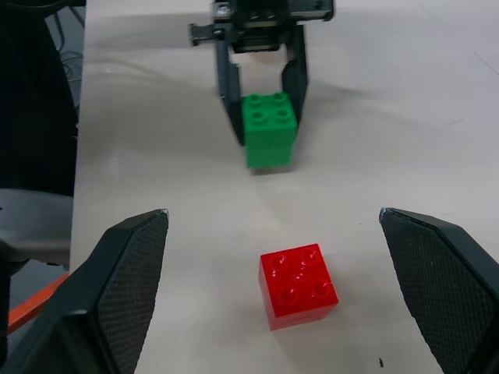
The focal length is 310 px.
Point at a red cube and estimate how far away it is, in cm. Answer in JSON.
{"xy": [299, 284], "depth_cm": 14.3}
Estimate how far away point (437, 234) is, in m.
0.074
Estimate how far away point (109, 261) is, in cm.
6.4
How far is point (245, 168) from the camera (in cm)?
21.9
